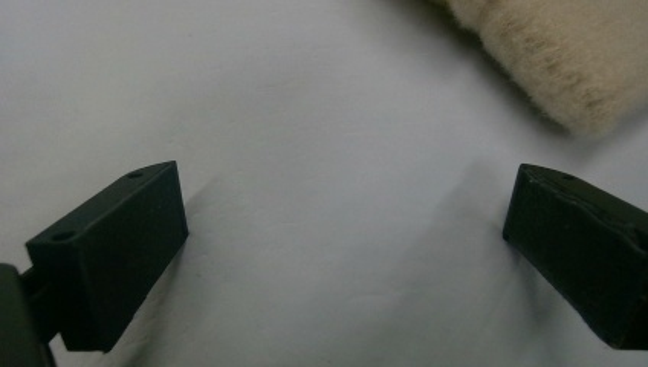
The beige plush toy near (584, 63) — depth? Approximately 10.0 cm.
